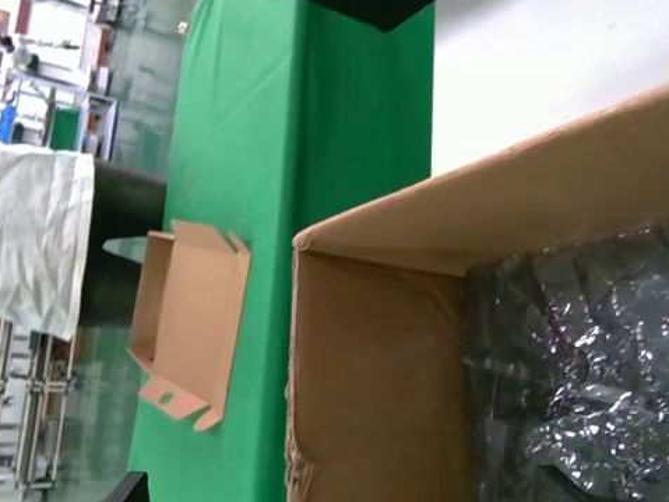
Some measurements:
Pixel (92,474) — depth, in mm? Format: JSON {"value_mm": 5161}
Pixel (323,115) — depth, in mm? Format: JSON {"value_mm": 767}
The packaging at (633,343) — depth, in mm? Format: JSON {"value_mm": 224}
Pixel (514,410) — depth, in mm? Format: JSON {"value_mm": 272}
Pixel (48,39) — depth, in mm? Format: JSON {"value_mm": 7373}
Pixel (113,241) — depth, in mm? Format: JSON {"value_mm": 1288}
